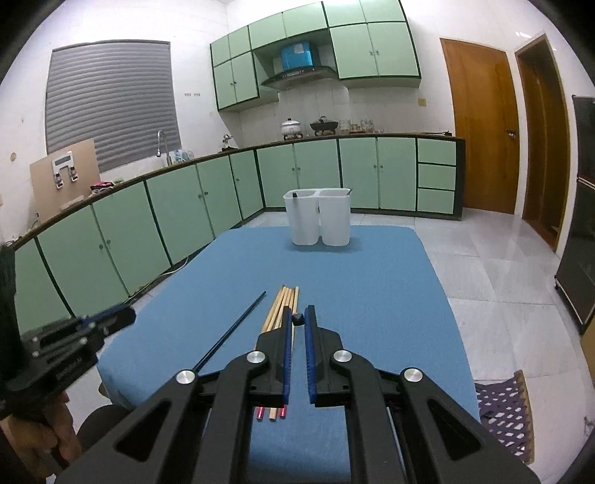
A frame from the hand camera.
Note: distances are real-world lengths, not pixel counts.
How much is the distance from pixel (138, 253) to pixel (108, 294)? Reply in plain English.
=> About 0.4 m.
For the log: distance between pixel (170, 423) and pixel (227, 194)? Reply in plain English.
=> It comes to 2.2 m.
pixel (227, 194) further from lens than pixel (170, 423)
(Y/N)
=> Y
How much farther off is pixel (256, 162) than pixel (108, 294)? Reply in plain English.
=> Estimated 1.3 m.
